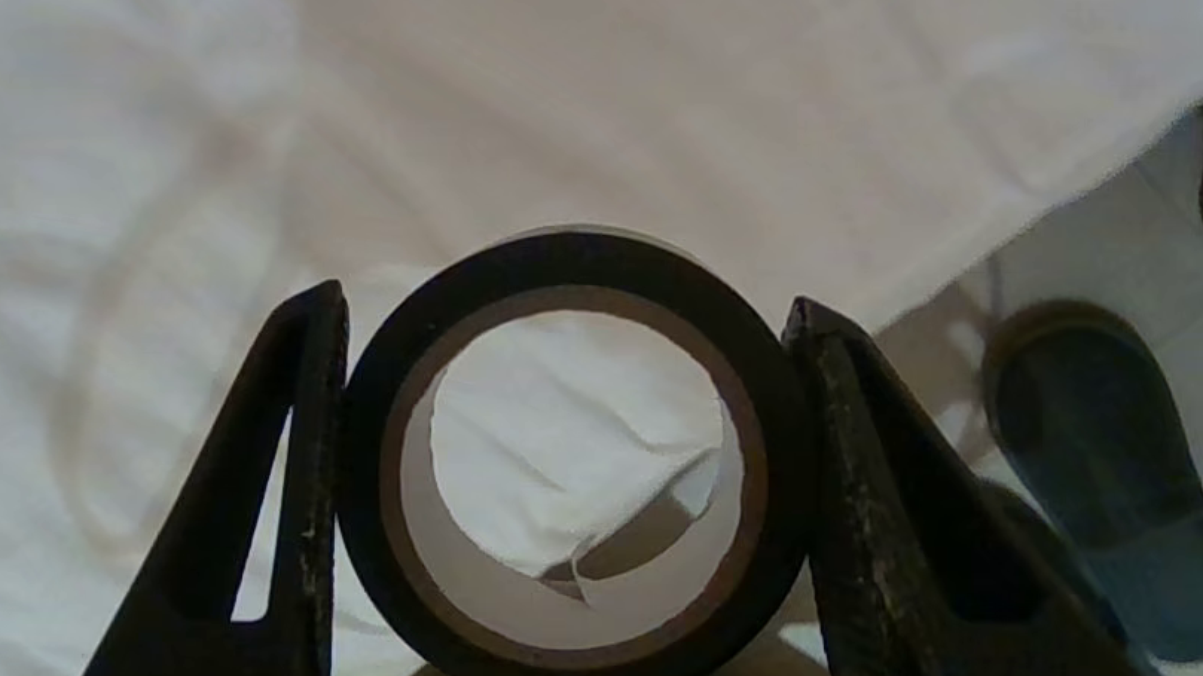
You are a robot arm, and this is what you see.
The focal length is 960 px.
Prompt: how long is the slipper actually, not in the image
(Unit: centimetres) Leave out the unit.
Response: 25.6

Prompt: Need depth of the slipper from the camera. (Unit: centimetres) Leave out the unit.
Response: 59.8

